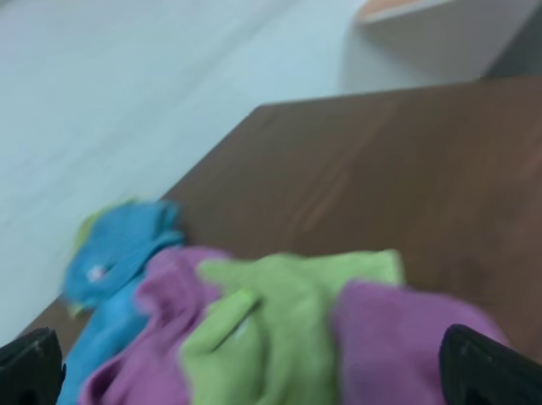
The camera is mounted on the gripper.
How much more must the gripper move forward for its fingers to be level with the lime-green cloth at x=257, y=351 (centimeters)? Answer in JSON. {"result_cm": 15.6}
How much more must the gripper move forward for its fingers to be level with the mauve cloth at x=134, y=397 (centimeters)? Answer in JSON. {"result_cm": 15.5}
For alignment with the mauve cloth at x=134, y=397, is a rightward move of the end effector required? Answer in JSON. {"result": false}
